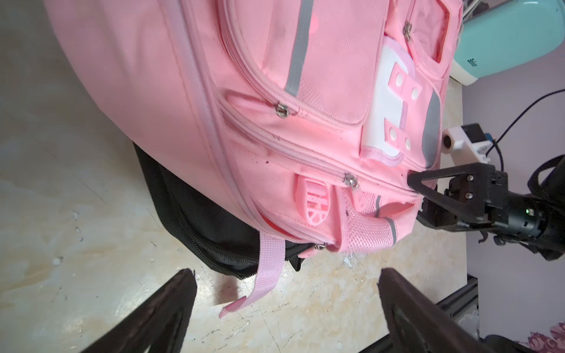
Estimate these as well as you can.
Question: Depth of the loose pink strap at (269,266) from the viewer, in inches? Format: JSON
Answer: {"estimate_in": 6.1}

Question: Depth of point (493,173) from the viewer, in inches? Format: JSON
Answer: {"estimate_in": 9.0}

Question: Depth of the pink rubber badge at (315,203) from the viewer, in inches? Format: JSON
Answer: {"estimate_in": 6.1}

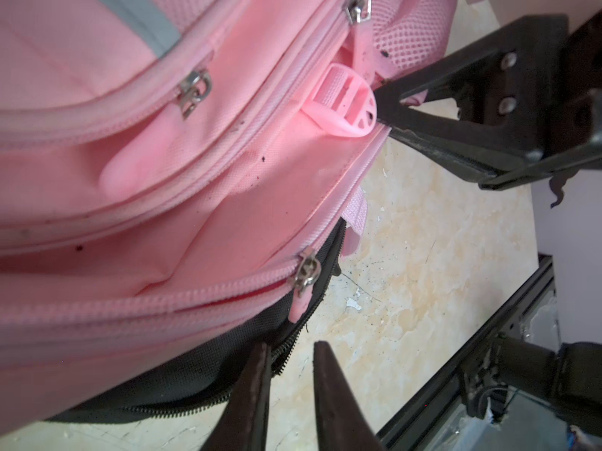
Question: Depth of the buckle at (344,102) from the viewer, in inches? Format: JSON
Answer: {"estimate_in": 5.0}

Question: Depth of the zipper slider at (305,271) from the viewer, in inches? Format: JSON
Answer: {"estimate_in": 4.0}

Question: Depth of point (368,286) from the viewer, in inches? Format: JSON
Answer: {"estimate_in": 10.3}

